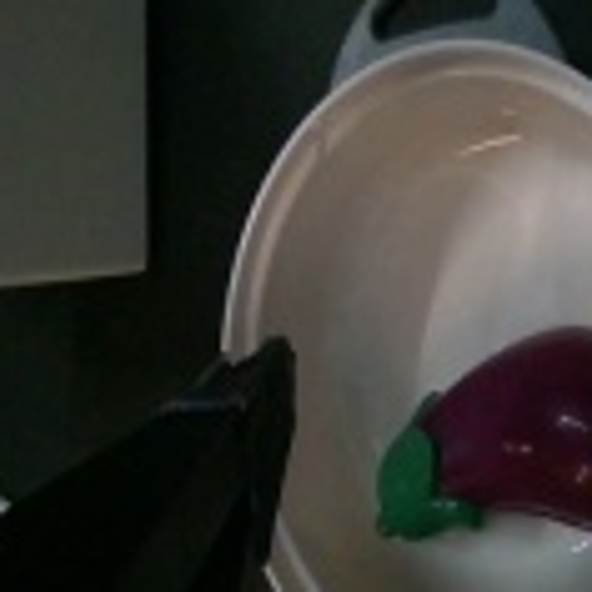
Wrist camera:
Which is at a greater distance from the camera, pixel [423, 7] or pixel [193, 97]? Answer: pixel [193, 97]
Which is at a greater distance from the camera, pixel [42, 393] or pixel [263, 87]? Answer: pixel [42, 393]
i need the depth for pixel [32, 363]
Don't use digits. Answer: twenty-nine centimetres
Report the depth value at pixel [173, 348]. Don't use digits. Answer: twenty-seven centimetres
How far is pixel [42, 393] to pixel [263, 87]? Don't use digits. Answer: eleven centimetres
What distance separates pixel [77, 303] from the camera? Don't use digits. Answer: twenty-eight centimetres
